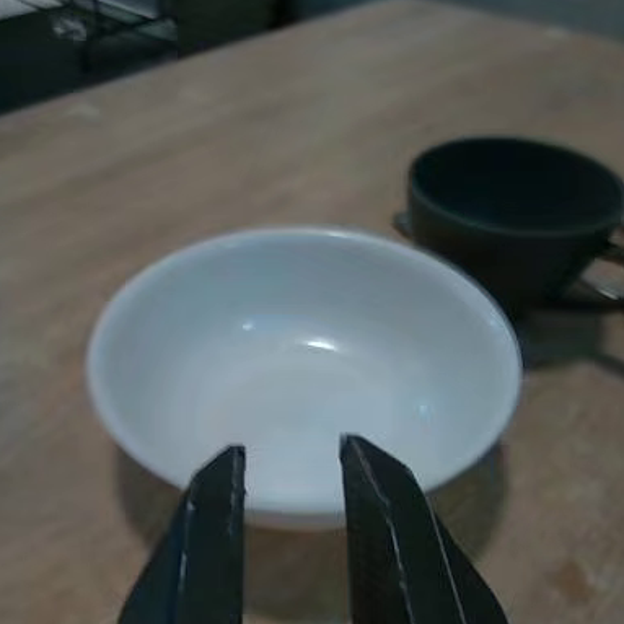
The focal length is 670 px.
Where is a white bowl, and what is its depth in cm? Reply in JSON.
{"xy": [279, 339], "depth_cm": 30.0}
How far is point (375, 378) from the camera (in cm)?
28.5
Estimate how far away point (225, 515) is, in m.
0.084
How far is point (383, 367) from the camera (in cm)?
28.6
